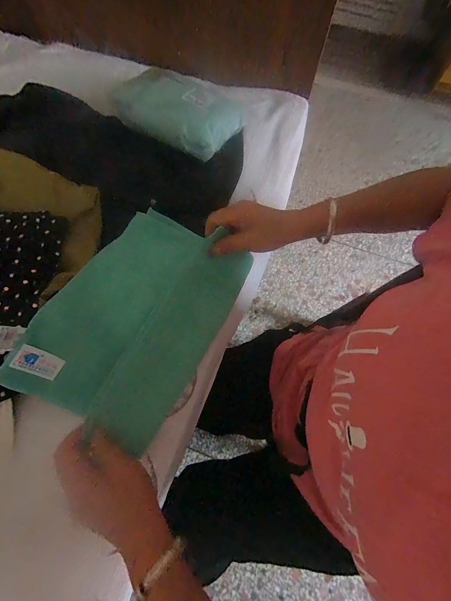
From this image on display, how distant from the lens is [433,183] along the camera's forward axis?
304 mm

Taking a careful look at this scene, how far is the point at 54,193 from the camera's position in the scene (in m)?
0.389

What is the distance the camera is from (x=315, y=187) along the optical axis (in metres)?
1.121

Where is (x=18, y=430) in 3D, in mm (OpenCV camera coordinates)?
(-272, 171, 340)

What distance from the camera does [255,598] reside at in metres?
0.715

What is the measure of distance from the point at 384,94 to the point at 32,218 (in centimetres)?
175.2

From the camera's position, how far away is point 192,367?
15.27 inches

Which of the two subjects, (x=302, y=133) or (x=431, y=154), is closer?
(x=302, y=133)

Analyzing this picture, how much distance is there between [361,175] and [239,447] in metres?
1.214

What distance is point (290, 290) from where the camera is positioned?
3.293 feet

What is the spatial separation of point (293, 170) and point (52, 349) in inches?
20.23

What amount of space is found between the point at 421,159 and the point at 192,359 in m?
1.402

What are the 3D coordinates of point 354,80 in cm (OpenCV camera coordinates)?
(69.0, -117.8, 138.4)

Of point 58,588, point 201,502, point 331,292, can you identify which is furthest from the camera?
point 331,292

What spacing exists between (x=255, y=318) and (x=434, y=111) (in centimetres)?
141.6

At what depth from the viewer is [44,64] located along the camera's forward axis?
22.45 inches

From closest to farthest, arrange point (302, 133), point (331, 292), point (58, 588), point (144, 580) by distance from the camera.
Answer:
point (144, 580) → point (58, 588) → point (302, 133) → point (331, 292)

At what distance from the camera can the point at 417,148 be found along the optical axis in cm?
124.5

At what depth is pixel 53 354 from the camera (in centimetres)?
32.3

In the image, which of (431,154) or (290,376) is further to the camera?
(431,154)

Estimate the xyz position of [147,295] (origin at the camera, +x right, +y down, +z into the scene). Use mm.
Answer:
(-118, -8, 391)

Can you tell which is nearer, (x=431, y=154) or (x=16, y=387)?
(x=16, y=387)

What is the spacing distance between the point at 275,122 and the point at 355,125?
3.498 ft
